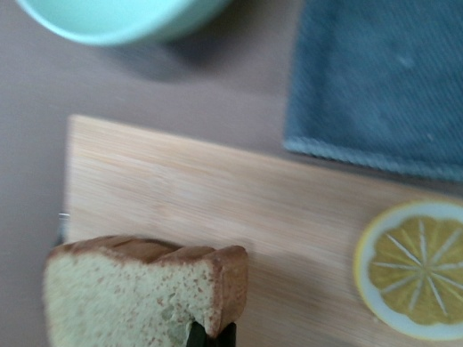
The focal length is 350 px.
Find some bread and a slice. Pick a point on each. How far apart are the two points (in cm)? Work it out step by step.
Bread: at (125, 297), depth ~ 17.1 cm
Slice: at (435, 267), depth ~ 13.7 cm
Difference in the image plane ~ 13.7 cm
Depth difference = 17.1 - 13.7 = 3.4 cm
Total distance = sqrt(difference in the image plane**2 + depth difference**2) = sqrt(13.7**2 + 3.4**2) = 14.1 cm
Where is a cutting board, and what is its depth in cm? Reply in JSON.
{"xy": [139, 181], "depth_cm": 19.3}
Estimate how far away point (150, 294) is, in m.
0.161
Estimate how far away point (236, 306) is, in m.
0.153
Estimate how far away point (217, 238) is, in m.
0.179
